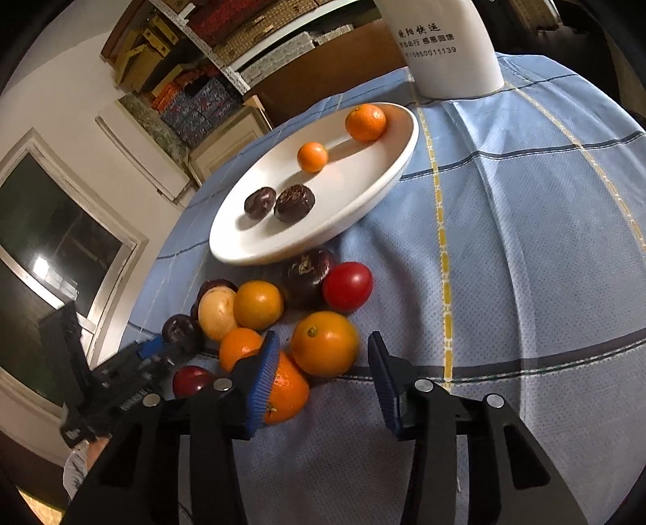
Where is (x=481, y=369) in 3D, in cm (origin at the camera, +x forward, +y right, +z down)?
(9.6, 7.5, 4.5)

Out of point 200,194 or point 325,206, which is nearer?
point 325,206

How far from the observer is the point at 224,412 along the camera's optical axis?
0.07 metres

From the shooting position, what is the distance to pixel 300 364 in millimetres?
124

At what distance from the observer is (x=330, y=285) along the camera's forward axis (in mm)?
148

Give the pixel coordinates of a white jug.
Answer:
(447, 53)

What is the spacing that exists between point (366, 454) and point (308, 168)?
0.866ft

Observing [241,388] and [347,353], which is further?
[347,353]

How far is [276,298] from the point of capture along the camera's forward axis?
173mm

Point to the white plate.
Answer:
[259, 250]

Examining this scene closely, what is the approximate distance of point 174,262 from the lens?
414 millimetres

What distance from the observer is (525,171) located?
131 mm

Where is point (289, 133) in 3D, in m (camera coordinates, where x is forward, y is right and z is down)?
(0.466, -0.075, -0.303)

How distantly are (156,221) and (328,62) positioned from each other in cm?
123.4

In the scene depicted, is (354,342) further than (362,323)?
No

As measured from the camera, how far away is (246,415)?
0.07 metres

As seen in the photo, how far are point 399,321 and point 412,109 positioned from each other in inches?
11.34

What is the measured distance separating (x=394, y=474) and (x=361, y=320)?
0.09 m

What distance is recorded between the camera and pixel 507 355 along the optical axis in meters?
0.09

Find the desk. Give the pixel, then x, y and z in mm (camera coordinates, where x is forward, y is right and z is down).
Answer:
(524, 242), at (112, 119, -20)
